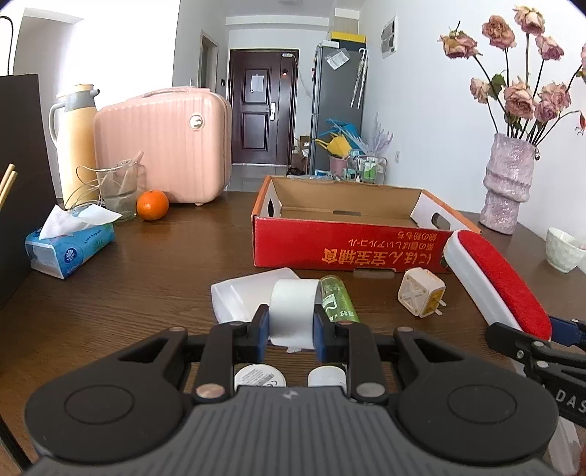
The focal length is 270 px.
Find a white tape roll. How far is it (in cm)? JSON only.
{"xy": [293, 298], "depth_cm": 13.3}
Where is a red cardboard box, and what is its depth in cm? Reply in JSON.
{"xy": [306, 223], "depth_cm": 32.3}
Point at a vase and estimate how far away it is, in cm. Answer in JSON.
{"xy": [509, 169], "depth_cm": 47.9}
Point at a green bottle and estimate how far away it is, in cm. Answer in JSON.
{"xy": [336, 303], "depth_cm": 25.1}
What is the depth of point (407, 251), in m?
0.343
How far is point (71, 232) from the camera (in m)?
0.292
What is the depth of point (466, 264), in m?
0.182
